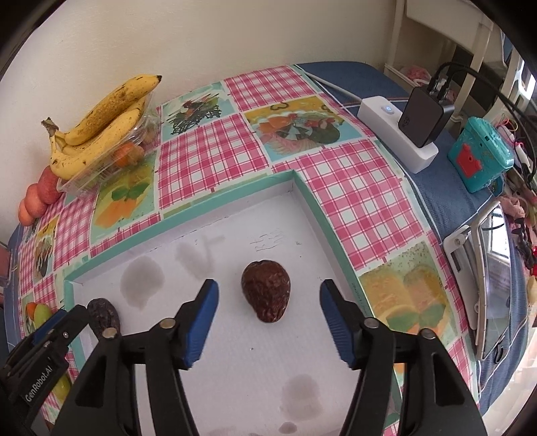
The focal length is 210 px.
> Find the power strip in the camera frame (x forward, y right, z up) and report its coordinates in mm.
197, 136, 145
> Provide the 3D position vector of the wrinkled date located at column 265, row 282 in the camera's frame, axes x forward, y right, z up, in mm.
132, -1, -34
